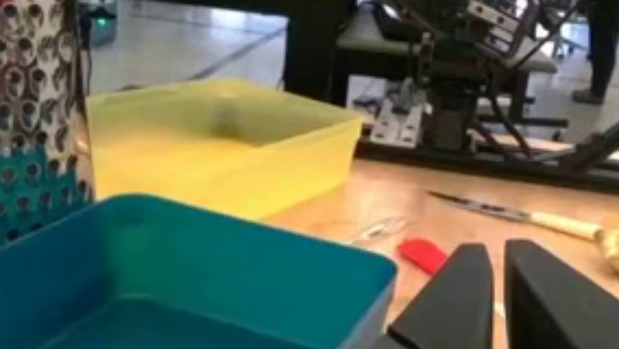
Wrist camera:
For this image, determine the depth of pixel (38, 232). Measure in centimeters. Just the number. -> 40.0
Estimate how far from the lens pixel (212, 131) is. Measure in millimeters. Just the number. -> 771
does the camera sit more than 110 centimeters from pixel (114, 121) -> no
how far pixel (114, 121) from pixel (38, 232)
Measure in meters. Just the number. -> 0.299
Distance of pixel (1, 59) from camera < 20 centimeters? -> no
